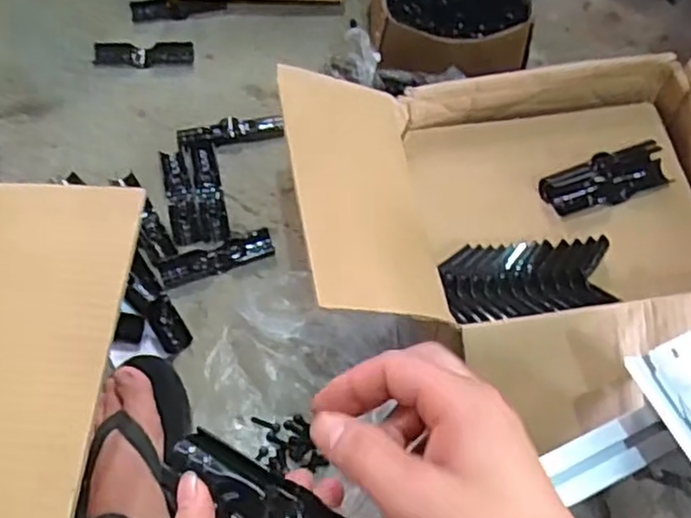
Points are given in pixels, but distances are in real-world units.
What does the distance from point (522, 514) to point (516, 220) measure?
19.49 inches

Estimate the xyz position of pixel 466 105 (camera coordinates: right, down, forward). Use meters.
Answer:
(0.135, -0.171, 0.776)

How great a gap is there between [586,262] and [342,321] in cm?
24.9

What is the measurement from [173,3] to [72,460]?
75.9 cm

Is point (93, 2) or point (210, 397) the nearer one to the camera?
point (210, 397)

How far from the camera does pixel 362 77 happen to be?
2.562 feet

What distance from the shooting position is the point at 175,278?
767 millimetres

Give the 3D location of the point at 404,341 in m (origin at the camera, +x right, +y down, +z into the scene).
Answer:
(0.058, 0.082, 0.683)

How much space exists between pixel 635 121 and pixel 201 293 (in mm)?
531

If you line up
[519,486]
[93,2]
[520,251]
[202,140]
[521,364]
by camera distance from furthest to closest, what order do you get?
[93,2] > [202,140] > [520,251] > [521,364] > [519,486]

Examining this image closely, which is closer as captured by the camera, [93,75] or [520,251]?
[520,251]

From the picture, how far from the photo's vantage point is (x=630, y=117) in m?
0.800

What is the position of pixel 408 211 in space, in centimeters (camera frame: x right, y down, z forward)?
(6.0, -4.5, 66.0)

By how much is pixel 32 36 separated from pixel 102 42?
0.097 metres

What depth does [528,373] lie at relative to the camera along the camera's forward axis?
60.5 centimetres

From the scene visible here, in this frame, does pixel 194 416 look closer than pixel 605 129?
Yes

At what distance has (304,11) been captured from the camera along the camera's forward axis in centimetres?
97.9

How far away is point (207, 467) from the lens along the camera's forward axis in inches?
13.16

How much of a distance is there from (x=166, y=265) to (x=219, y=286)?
64mm

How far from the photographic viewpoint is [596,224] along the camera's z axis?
725mm

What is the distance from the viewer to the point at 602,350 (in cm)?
61.5

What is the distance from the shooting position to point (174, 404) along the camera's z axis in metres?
0.660

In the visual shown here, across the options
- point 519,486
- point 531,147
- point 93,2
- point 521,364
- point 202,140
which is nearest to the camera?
point 519,486
